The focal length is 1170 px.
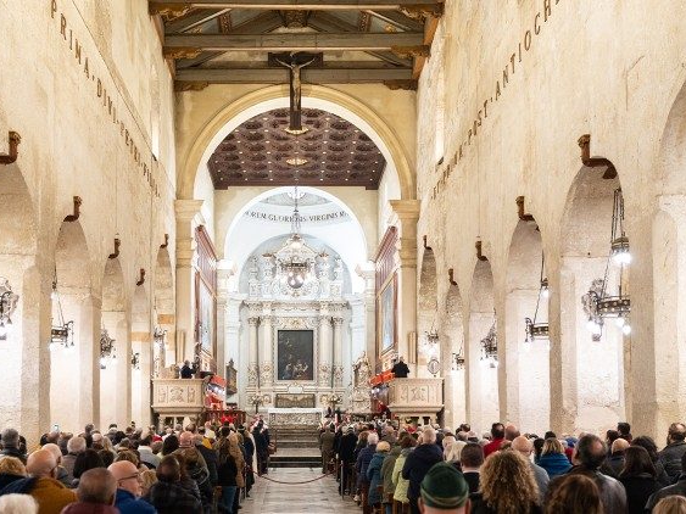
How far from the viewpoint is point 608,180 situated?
13.4 m

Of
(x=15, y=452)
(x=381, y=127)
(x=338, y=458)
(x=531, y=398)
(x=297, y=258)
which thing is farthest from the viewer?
(x=297, y=258)

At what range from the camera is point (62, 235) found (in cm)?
1704

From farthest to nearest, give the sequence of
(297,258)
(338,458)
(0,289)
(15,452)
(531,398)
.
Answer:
(297,258) → (338,458) → (531,398) → (0,289) → (15,452)

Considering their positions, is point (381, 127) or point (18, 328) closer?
point (18, 328)

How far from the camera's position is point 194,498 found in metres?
7.33

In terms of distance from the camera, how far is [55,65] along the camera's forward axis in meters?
15.0

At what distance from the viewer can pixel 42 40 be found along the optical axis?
14.3 metres

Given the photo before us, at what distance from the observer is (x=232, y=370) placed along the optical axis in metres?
47.0

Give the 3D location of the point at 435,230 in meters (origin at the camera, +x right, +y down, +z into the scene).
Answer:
(2.04, -0.58, 25.92)

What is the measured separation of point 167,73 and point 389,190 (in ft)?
33.3

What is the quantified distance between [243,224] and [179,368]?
19.7 metres

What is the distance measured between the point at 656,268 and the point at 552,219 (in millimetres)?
3733

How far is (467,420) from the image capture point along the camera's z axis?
21.4 meters

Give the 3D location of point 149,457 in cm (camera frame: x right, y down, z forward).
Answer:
(-189, 196, 1141)

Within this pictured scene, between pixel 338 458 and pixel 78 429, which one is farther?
pixel 338 458

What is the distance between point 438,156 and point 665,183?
591 inches

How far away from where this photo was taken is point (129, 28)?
21751 millimetres

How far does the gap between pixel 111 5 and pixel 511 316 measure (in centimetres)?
853

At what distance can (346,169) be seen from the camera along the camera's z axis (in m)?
39.3

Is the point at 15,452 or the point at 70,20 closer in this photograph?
the point at 15,452

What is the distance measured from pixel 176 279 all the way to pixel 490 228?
13402 mm

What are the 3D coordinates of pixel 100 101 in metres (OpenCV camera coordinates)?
(-3.82, -2.45, 18.36)
